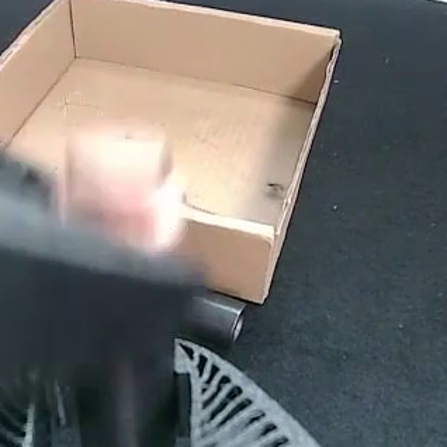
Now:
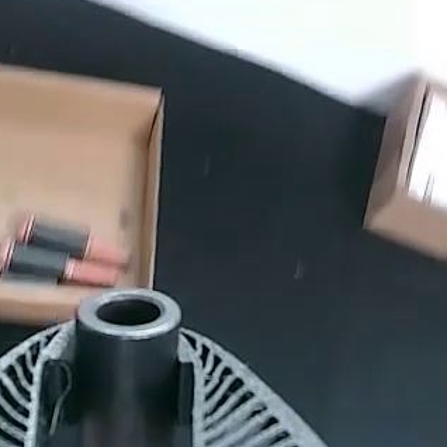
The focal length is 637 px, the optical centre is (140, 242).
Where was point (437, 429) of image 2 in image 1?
out of view
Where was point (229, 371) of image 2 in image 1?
on the gripper
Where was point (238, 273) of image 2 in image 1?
[416, 182]
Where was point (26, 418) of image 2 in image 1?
on the gripper
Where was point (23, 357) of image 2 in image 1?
on the gripper
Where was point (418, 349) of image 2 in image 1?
out of view
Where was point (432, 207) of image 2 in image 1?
out of view
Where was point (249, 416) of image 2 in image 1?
on the gripper
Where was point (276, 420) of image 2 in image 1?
on the gripper
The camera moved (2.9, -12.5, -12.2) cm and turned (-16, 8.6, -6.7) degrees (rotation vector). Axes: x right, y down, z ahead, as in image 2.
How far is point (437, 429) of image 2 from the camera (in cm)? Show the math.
Same point in image 1: out of view, so can't triangulate
Depth ≈ 40.6 cm
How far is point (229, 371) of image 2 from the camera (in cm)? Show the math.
Same point in image 1: it moves with the camera, so can't triangulate
Depth ≈ 11.8 cm
